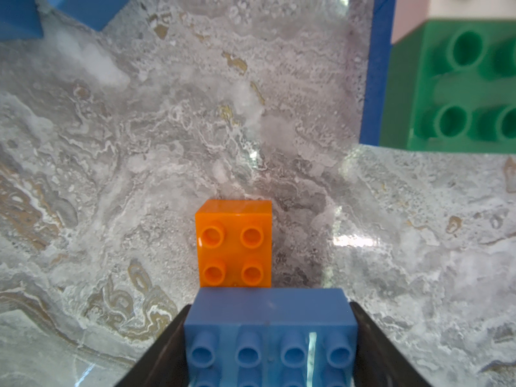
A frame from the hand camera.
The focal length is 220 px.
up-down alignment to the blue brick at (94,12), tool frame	11 cm up
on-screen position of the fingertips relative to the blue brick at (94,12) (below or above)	below
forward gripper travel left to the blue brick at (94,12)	4 cm
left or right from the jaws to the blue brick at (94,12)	left
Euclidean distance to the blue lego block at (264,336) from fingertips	2 cm
